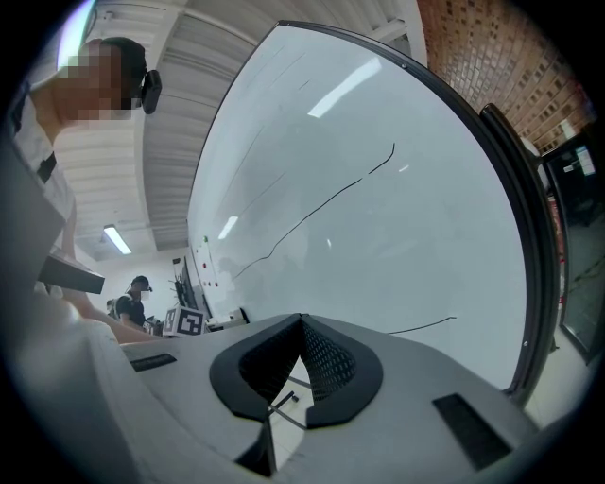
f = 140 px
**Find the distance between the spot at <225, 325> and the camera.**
29.7cm

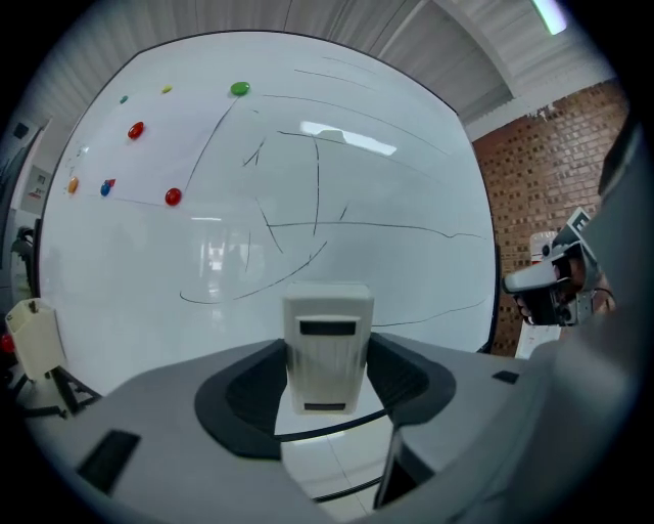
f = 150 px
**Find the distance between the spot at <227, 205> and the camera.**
14.4cm

